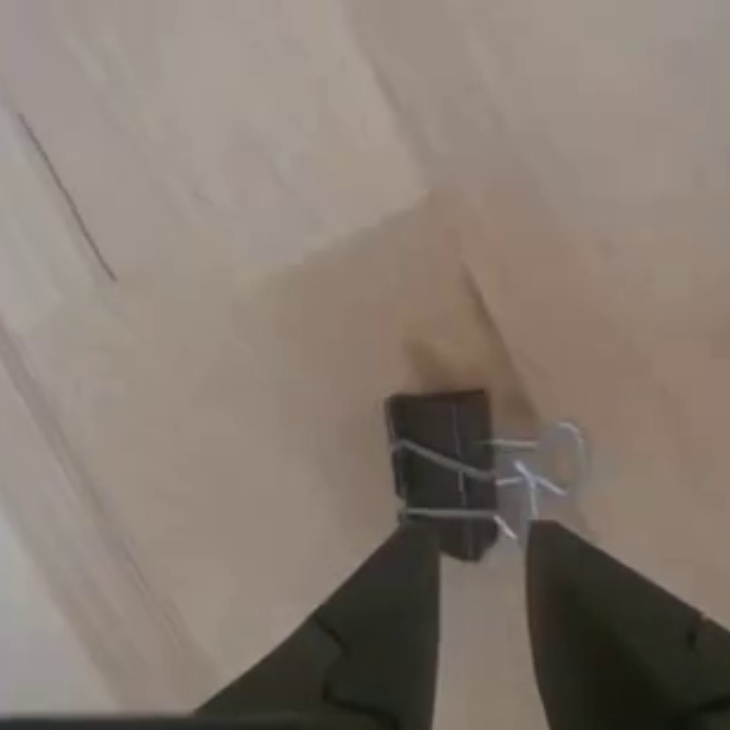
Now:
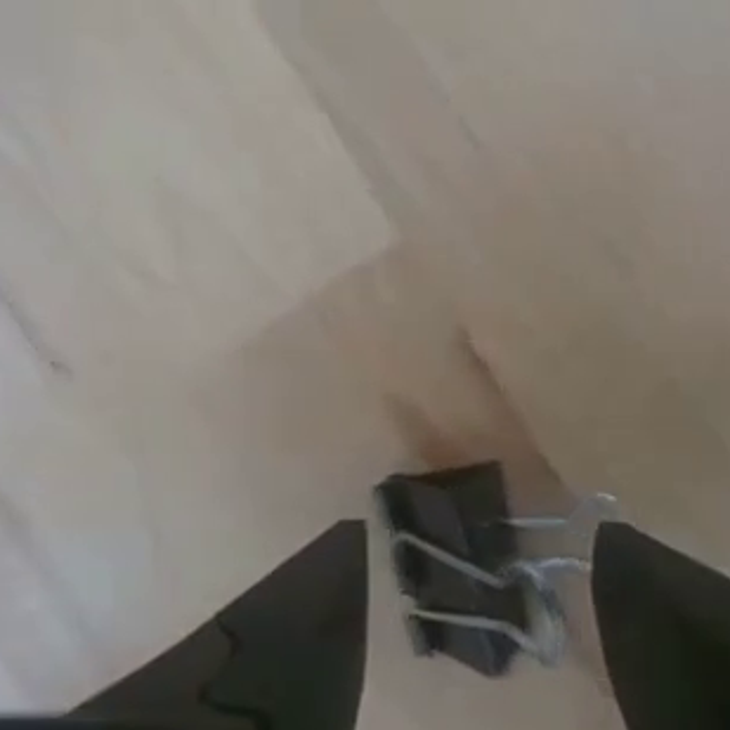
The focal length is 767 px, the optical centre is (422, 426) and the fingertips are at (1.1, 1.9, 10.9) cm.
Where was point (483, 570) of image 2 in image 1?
[472, 467]
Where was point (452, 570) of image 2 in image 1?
[444, 470]
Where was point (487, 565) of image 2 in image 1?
[475, 465]
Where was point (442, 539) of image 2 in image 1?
[438, 445]
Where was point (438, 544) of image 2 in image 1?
[433, 449]
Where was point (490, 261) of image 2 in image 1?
[498, 224]
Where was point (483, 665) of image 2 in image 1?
[462, 552]
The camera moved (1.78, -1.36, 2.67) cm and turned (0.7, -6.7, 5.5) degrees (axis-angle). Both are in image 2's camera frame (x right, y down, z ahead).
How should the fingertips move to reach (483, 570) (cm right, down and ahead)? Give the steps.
Same point in image 1: (472, 467)
Lens distortion: small
Without the rotation = (472, 467) rotated by (-0.7, 6.7, -5.5) degrees = (567, 468)
Disparity in y = 468 − 570 = -102 px
Pixels from centre = 468 − 426 = 42 px
Depth = (focal length × move down − pixels from centre × move ahead) ÷ disparity = (767 × (-1.36) − 42 × 2.67) ÷ (-102) = (-1043.12 − 112.14) ÷ (-102) = -1155.26 ÷ (-102) = 11.3 cm
Right of the camera = (x − centre x) × depth ÷ focal length = (483 − 422) × 11.3 ÷ 767 = 0.9 cm
Down from the camera = (y − centre y) × depth ÷ focal length = (570 − 426) × 11.3 ÷ 767 = 2.1 cm
From the fingertips = (right, down, depth) − fingertips = (0.9, 2.1, 11.3) − (1.1, 1.9, 10.9) = (-0.2, 0.2, 0.4) cm
Between the fingers? yes
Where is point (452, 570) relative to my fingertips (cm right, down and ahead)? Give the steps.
Same point in image 1: (444, 470)
Lens distortion: small
Without the rotation = (444, 470) rotated by (-0.7, 6.7, -5.5) degrees = (539, 473)
Disparity in y = 473 − 570 = -97 px
Pixels from centre = 473 − 426 = 47 px
Depth = (focal length × move down − pixels from centre × move ahead) ÷ disparity = (767 × (-1.36) − 47 × 2.67) ÷ (-97) = (-1043.12 − 125.49) ÷ (-97) = -1168.61 ÷ (-97) = 12.0 cm
Right of the camera = (x − centre x) × depth ÷ focal length = (452 − 422) × 12.0 ÷ 767 = 0.5 cm
Down from the camera = (y − centre y) × depth ÷ focal length = (570 − 426) × 12.0 ÷ 767 = 2.3 cm
From the fingertips = (right, down, depth) − fingertips = (0.5, 2.3, 12.0) − (1.1, 1.9, 10.9) = (-0.6, 0.4, 1.1) cm
Between the fingers? maybe
